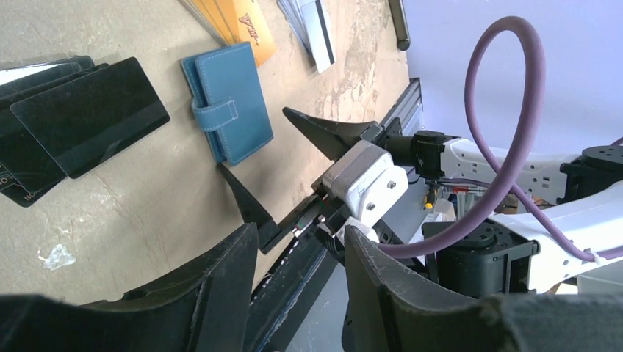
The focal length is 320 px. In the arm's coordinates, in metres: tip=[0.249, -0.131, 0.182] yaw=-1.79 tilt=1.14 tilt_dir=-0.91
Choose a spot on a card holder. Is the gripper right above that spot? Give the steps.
Card holder: pixel (228, 105)
Where the gripper would land: (123, 199)
Offset right in the picture ≈ 0.084 m
Offset up in the picture ≈ 0.083 m
Picture right, in the arm's axes = (cos(yaw), sin(yaw)) = (cos(-1.79), sin(-1.79)) = (-0.217, -0.976)
Picture up, in the arm's axes = (-sin(yaw), cos(yaw)) = (0.976, -0.217)
Move = offset right × picture right + offset up × picture up = 0.084 × (-0.217, -0.976) + 0.083 × (0.976, -0.217) = (0.063, -0.100) m
New position = tip + move = (0.249, -0.131) + (0.063, -0.100) = (0.312, -0.231) m
Distance to move = √(0.063² + (-0.100)²) = 0.118 m
Lined up (within 0.02 m)? 0.118 ≥ 0.02, so no
